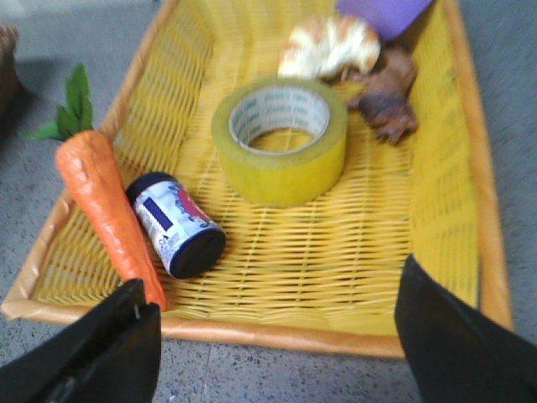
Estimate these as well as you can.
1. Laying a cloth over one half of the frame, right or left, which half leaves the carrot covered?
Left
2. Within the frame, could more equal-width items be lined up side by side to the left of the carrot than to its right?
No
